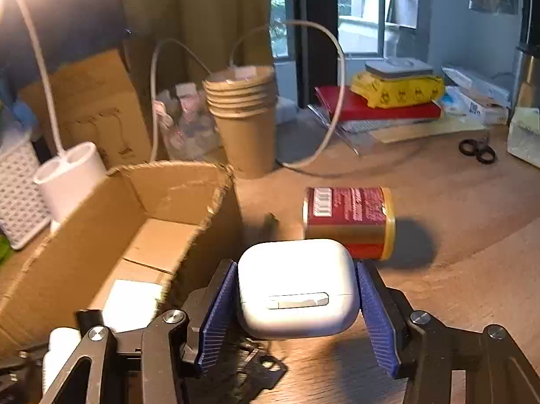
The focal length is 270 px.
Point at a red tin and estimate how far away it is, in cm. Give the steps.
Location: (348, 222)
Edges: (303, 223), (395, 223)
Size in the image = 395 − 303 = 92 px
Physical size ≈ 6.2 cm
Distance from the camera = focal length × physical size / size in the image = 270 × 6.2 / 92 = 18.2 cm
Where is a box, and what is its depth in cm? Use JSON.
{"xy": [93, 239], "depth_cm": 18.3}
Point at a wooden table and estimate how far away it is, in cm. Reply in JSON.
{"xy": [497, 301], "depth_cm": 16.0}
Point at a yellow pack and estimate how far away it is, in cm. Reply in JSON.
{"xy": [388, 99], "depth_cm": 34.8}
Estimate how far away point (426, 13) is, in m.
1.686
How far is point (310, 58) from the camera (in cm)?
49.2
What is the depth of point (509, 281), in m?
0.171
